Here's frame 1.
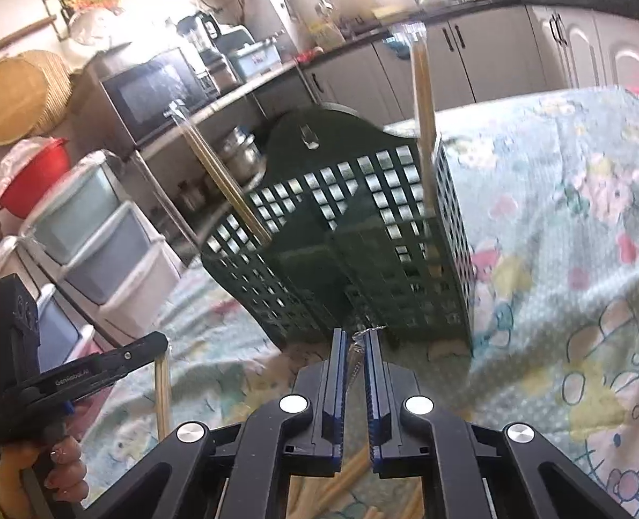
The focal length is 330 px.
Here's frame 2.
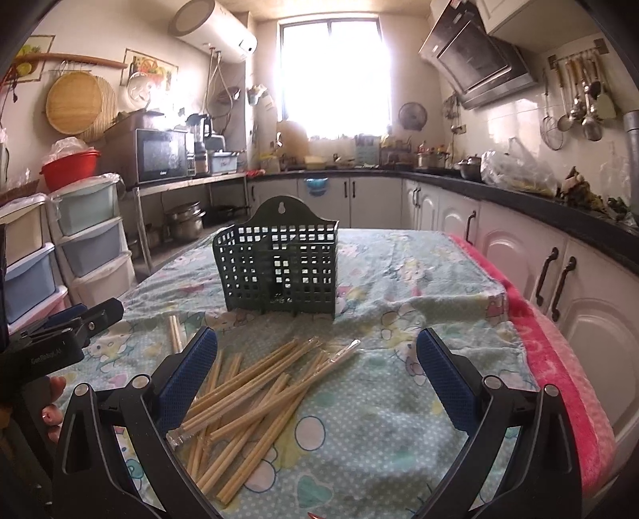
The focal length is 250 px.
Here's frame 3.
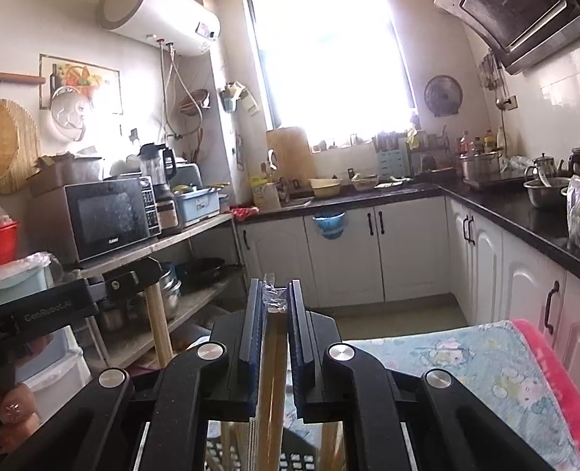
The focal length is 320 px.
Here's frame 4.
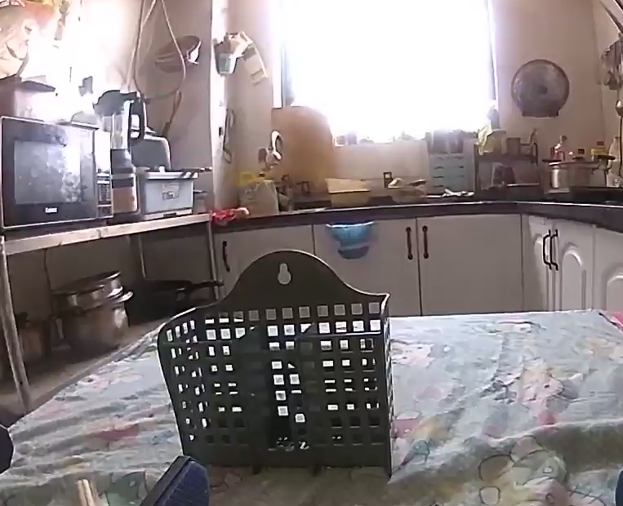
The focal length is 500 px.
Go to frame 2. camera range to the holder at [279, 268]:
34 cm
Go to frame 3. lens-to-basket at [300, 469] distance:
28 cm
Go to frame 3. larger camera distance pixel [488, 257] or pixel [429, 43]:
pixel [429, 43]
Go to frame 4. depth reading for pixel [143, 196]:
169 cm
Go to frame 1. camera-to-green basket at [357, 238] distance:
17 cm
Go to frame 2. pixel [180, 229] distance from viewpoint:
123 cm
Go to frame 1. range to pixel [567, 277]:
18 cm
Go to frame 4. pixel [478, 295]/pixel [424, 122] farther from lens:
pixel [424, 122]
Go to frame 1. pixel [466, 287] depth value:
20 cm
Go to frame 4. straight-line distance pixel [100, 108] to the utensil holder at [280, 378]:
147 cm
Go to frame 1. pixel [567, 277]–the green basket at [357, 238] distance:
15 cm
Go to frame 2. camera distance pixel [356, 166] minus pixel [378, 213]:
28 cm
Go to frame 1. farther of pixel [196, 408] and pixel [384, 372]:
pixel [196, 408]
